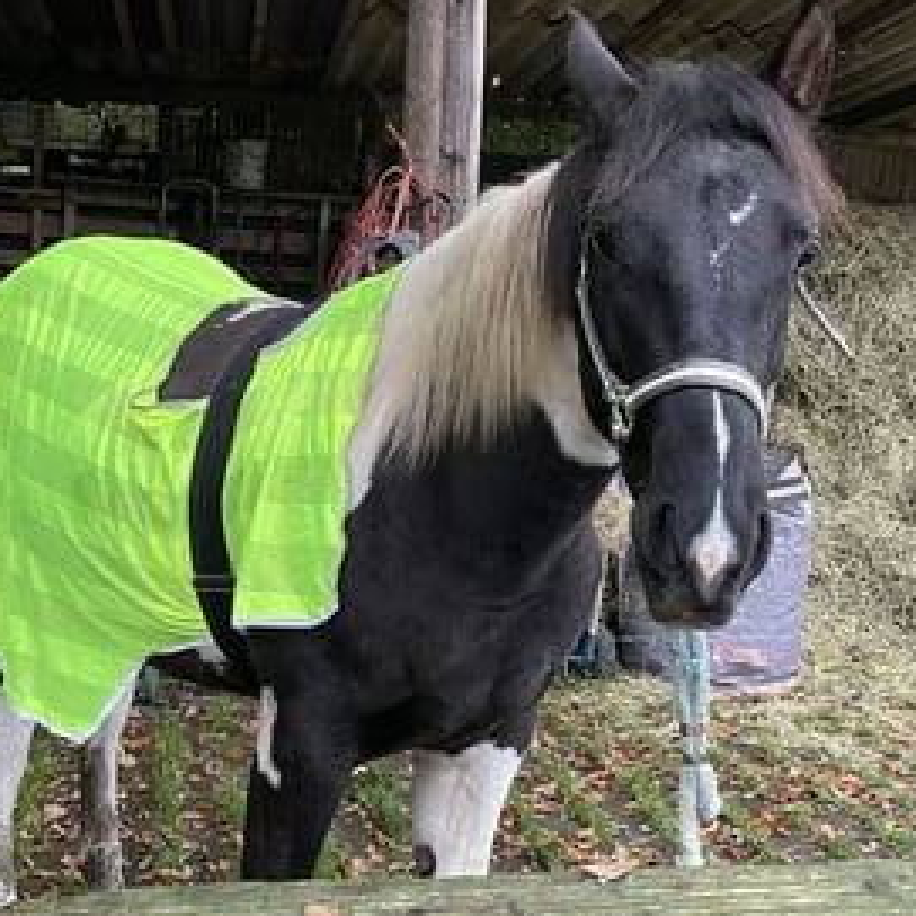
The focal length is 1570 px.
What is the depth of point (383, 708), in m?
2.23
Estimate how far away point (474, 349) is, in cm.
213.2
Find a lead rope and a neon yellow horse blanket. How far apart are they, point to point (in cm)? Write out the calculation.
Lead rope: at (694, 741), depth: about 301.8 cm
Neon yellow horse blanket: at (126, 471), depth: about 264.7 cm
Offset across the image: about 117.1 cm
Depth offset = 301.8 - 264.7 = 37.1 cm
Straight-line distance = sqrt(offset across the image^2 + depth offset^2) = sqrt(117.1^2 + 37.1^2) = 122.8 cm
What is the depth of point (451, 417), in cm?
215.2
